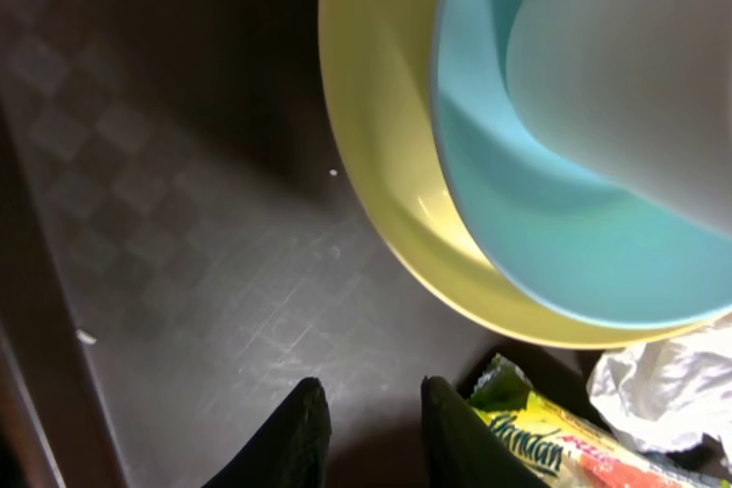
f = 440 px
How much more forward travel do the fingers need to be level with the yellow plate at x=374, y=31 in centimetres? Roughly is fine. Don't use digits. five centimetres
How much more forward travel do the fingers need to be level with the light blue bowl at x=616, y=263 in centimetres? Roughly is fine. Don't use digits. four centimetres
Horizontal and vertical move so the jaws point at the cup in centimetres? Roughly is fine. Don't use digits. right: four centimetres / up: six centimetres
Please say if the light blue bowl is on the left or right of the tool. right
What planar move lines the claw up with the yellow plate, no forward motion in centimetres? Roughly is fine. Don't use digits. right: zero centimetres / up: seven centimetres
